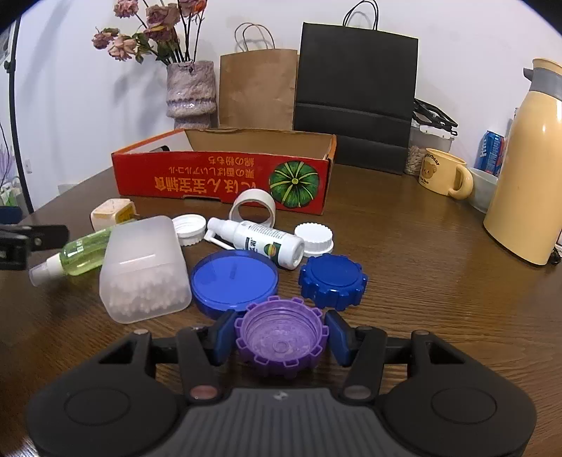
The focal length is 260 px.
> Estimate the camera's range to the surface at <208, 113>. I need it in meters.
0.566 m
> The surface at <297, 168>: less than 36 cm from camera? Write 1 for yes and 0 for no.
1
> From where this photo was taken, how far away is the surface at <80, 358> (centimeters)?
12.9 cm
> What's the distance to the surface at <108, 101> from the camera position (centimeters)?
66.3 cm
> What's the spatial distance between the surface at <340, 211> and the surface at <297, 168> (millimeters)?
85 mm
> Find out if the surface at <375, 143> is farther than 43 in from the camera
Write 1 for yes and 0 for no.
0
